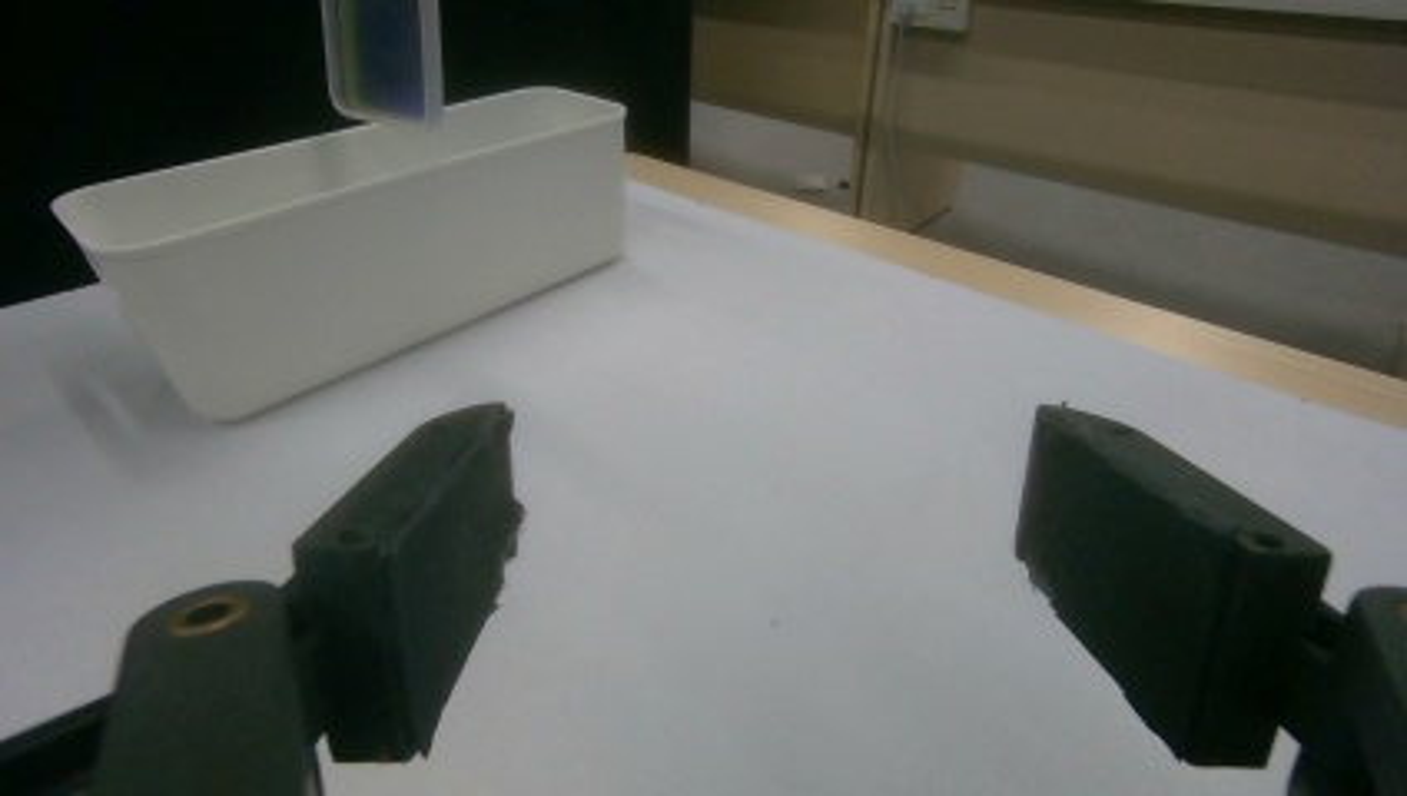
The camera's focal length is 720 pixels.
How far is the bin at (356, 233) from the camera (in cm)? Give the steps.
True size ≈ 25.9 cm
Edges: (124, 311), (623, 199)
Size in the image = sqrt((623 - 124)^2 + (311 - 199)^2) = 511 px
Depth = focal length * true size / size in the image = 720 * 25.9 / 511 = 36.5 cm
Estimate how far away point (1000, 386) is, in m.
0.365
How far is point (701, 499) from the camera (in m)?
0.300
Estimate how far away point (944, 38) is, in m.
1.537
